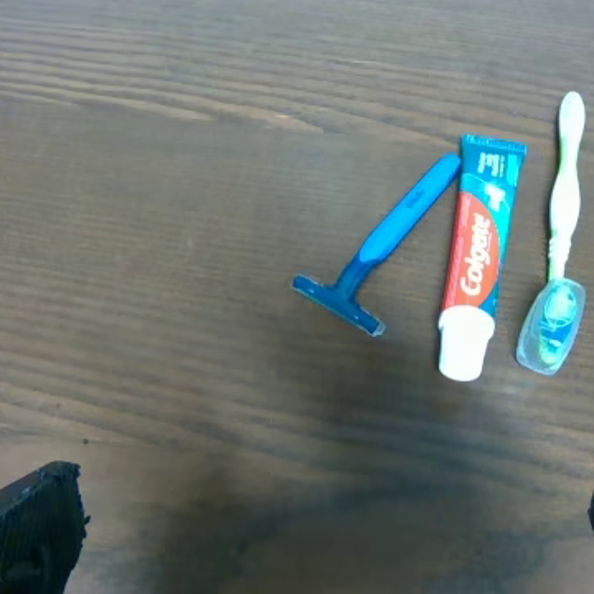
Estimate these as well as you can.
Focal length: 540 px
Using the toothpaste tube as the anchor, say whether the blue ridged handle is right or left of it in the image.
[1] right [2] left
2
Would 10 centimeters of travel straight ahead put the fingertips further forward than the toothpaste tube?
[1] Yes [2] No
2
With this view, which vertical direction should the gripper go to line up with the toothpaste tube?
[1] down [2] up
2
